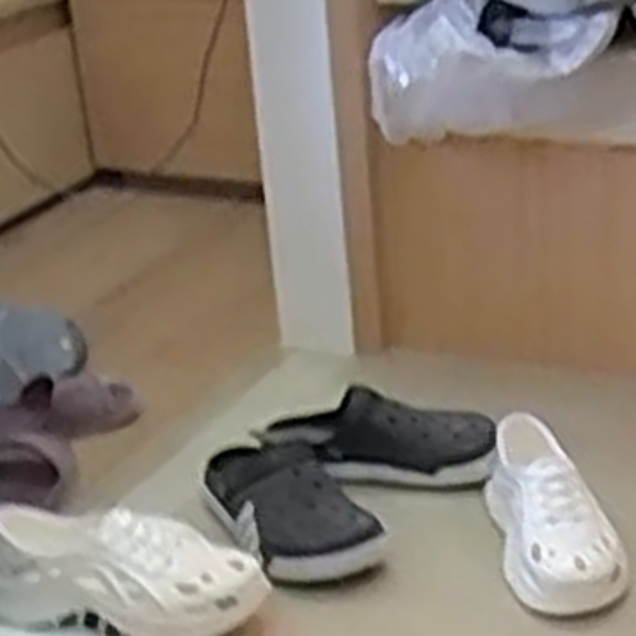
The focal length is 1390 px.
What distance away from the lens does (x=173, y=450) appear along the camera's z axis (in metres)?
1.625

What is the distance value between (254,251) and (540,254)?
22.78 inches

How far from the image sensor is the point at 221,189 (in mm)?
2222

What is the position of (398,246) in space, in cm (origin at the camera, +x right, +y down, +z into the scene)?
(9.9, -8.7, 171.8)

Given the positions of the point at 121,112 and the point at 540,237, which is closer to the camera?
the point at 540,237

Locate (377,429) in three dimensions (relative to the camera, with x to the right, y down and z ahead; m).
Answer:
(0.064, 0.118, 1.480)

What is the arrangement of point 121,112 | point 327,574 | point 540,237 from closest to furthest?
point 327,574 → point 540,237 → point 121,112

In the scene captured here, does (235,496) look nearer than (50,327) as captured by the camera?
Yes

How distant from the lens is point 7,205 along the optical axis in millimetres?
2140

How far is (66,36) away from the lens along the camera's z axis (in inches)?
84.91

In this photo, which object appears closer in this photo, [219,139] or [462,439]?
[462,439]

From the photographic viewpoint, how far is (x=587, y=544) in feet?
4.150

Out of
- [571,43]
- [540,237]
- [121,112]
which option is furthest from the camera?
[121,112]

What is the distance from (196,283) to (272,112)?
373mm

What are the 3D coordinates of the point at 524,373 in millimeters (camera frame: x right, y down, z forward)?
(248, 67, 1661)

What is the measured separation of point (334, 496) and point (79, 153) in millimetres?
1034

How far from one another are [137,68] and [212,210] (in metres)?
0.240

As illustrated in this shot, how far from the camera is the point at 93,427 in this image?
1680 millimetres

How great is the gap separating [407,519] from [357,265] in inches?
17.04

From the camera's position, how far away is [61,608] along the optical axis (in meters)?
1.230

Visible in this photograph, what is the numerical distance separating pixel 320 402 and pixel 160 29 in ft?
2.388

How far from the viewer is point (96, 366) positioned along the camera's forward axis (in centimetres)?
178.8

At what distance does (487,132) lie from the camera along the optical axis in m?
1.620
